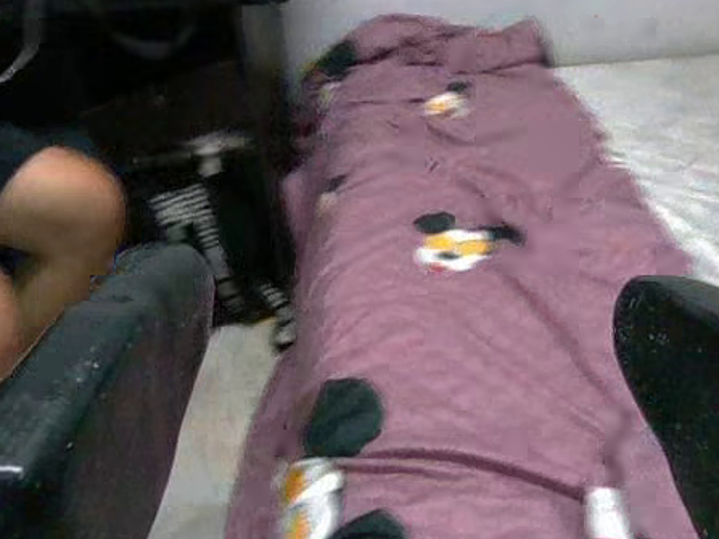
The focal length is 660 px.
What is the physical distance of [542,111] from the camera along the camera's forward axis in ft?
3.324

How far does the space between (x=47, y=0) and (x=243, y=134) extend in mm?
332

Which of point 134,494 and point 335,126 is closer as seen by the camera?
point 134,494

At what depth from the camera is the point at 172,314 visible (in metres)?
0.084

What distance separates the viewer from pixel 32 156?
2.545ft

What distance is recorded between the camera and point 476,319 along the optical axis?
0.621 m

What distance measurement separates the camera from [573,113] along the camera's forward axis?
1.000 m

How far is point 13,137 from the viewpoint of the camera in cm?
77.5

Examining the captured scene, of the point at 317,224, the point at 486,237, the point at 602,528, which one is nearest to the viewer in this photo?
the point at 602,528

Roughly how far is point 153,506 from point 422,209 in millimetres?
745

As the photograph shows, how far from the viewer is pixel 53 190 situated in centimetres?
77.4

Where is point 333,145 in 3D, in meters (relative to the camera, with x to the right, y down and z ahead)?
(-0.041, -0.199, 1.050)

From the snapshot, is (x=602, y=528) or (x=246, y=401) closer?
(x=602, y=528)

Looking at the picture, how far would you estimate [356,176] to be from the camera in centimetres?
90.3

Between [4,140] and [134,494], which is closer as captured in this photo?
[134,494]

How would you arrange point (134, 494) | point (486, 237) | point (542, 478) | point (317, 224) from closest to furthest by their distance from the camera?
point (134, 494), point (542, 478), point (486, 237), point (317, 224)

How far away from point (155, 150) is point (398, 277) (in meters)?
0.561

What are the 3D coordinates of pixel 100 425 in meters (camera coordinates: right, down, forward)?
(-0.025, 0.015, 0.064)

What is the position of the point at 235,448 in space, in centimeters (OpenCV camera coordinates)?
(-19.0, 27.4, 102.4)

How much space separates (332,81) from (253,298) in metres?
0.436

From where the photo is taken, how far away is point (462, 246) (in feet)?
2.409

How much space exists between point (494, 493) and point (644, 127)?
757mm
